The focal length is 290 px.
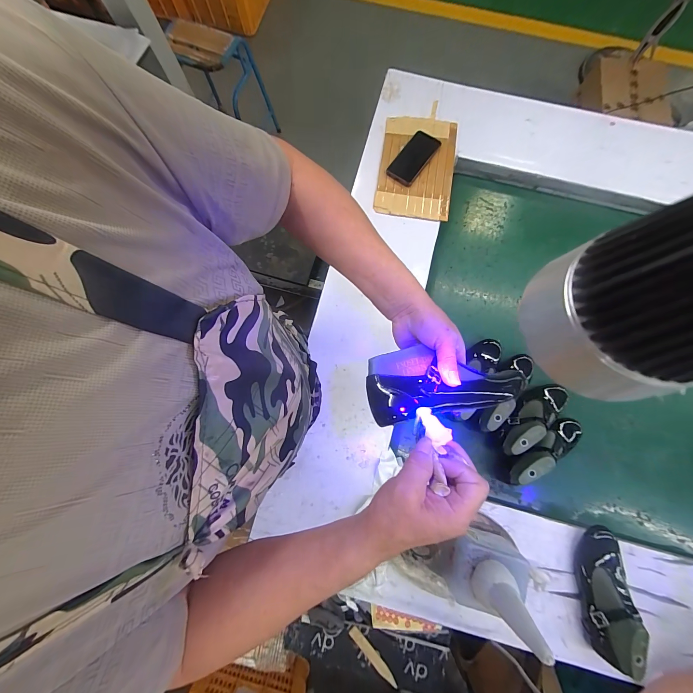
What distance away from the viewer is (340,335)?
71.4 centimetres

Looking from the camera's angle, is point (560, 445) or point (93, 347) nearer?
point (93, 347)

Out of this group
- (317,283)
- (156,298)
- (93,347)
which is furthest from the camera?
(317,283)

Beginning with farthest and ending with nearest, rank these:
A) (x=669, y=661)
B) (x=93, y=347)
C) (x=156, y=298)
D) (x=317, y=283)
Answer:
(x=317, y=283), (x=669, y=661), (x=156, y=298), (x=93, y=347)

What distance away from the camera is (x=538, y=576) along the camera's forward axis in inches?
22.81

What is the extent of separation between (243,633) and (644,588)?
32.63 inches

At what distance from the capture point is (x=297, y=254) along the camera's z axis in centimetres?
126.4

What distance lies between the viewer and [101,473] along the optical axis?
0.160 metres

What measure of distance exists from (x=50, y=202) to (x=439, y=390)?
0.348m

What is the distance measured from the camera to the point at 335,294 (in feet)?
2.343

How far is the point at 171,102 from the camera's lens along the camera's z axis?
0.713 feet

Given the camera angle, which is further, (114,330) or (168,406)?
(168,406)

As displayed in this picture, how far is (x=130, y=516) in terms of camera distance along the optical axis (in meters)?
0.181

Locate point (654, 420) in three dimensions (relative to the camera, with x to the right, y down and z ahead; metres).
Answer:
(0.770, 0.184, 0.727)

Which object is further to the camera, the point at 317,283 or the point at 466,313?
the point at 317,283

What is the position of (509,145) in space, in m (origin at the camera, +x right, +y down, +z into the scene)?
(0.495, -0.610, 0.881)

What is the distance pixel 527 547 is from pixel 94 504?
79.2 centimetres

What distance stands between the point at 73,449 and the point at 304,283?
119.1cm

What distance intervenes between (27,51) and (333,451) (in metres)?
0.655

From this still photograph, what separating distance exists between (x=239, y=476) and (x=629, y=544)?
33.93 inches

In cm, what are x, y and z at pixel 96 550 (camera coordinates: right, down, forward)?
(-14.5, 11.8, 16.8)

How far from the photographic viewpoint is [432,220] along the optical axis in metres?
0.770

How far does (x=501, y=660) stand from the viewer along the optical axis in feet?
3.171
